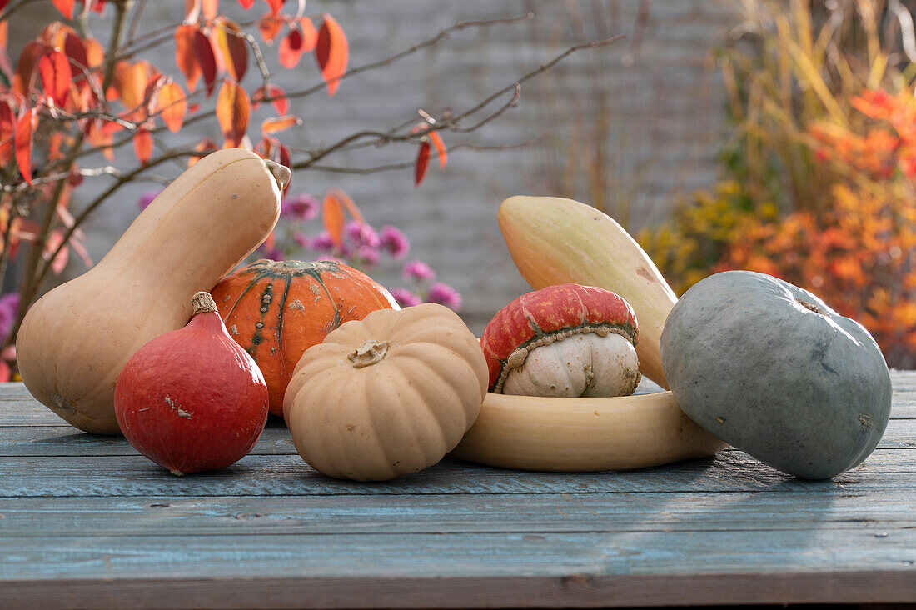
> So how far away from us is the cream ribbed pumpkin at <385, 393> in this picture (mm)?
Depth: 939 millimetres.
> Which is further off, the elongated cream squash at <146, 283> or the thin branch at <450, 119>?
The farther one is the thin branch.
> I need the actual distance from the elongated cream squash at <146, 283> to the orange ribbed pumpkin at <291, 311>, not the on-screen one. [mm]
It's about 134 millimetres.
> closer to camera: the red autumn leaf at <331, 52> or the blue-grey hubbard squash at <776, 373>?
The blue-grey hubbard squash is in front.
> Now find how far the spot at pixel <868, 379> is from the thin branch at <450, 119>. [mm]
It's about 587 millimetres.
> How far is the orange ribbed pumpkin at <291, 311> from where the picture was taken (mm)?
Somewhere near 1154 millimetres.
